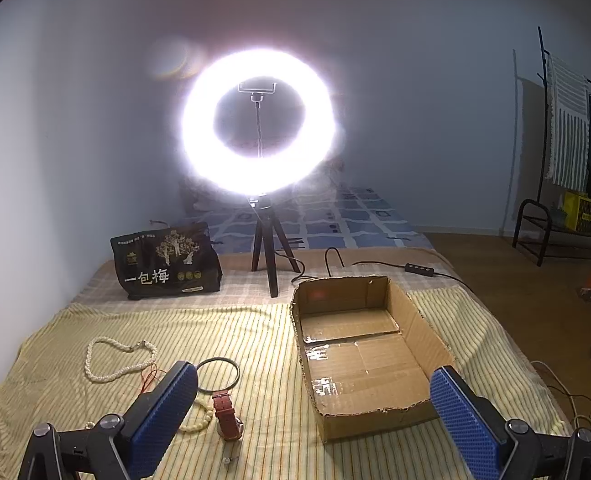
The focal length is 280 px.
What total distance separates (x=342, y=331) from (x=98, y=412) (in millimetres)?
402

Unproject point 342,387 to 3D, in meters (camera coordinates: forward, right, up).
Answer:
(0.315, 0.058, -0.184)

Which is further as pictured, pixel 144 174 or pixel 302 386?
pixel 144 174

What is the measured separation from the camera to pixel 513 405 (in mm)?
239

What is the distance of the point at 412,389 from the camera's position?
296 millimetres

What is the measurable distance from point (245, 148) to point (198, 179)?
857 millimetres

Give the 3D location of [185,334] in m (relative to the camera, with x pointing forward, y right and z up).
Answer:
(0.441, -0.192, -0.157)

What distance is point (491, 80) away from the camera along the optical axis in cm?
143.3

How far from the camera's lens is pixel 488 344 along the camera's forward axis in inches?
13.91

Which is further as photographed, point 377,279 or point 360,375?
point 377,279

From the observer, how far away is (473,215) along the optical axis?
1.824 metres

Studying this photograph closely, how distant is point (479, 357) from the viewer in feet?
1.092

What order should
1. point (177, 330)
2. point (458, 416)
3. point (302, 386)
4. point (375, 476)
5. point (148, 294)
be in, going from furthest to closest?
point (148, 294) → point (177, 330) → point (302, 386) → point (375, 476) → point (458, 416)

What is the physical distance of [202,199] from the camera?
1.314 m

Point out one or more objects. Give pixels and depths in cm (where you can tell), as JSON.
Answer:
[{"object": "brown-strap watch", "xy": [225, 413], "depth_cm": 24.0}, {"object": "clothes rack", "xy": [583, 146]}, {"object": "open cardboard box", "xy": [366, 356], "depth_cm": 36.6}]

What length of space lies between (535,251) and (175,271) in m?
2.160

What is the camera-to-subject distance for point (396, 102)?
160.7 centimetres

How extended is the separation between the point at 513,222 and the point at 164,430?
8.225 ft
